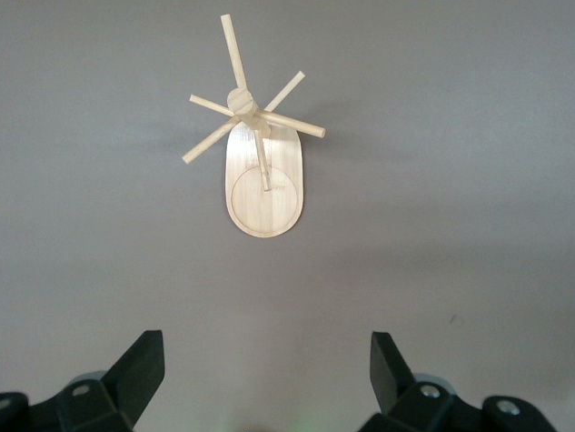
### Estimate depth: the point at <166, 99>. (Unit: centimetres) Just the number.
61.2

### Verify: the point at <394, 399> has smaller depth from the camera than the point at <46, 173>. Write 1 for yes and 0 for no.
1

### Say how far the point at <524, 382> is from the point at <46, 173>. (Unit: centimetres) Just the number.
98.9

